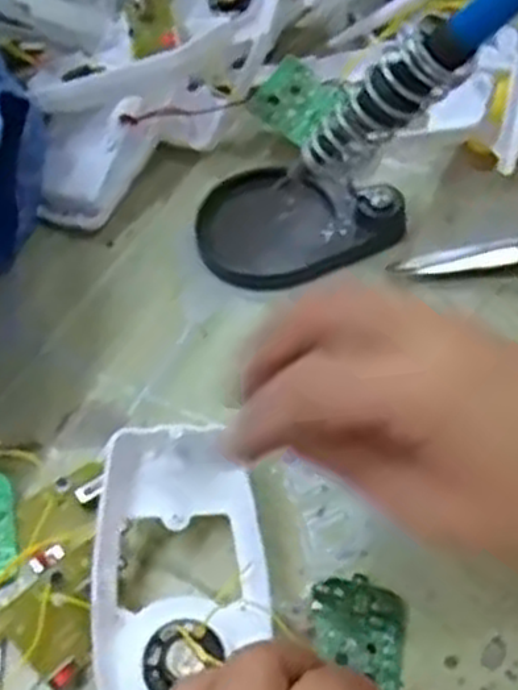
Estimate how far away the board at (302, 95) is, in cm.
45.6
